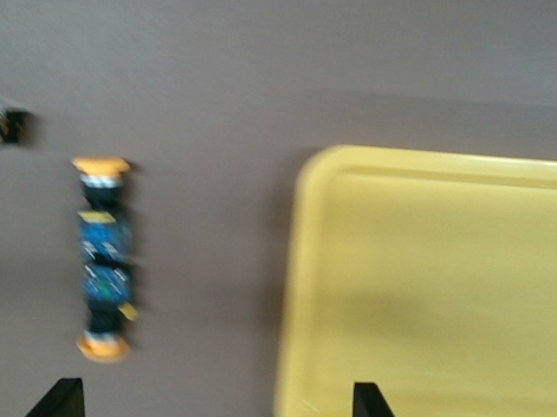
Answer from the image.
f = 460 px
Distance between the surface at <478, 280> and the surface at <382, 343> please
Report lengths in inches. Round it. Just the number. 4
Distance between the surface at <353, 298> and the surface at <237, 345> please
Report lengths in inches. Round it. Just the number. 4
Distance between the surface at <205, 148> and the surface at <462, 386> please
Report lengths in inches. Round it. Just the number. 12
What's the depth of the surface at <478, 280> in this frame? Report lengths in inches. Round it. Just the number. 15
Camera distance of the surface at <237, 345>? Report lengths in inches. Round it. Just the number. 15
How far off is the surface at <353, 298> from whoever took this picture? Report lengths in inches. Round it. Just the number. 15
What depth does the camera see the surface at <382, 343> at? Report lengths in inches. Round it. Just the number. 16
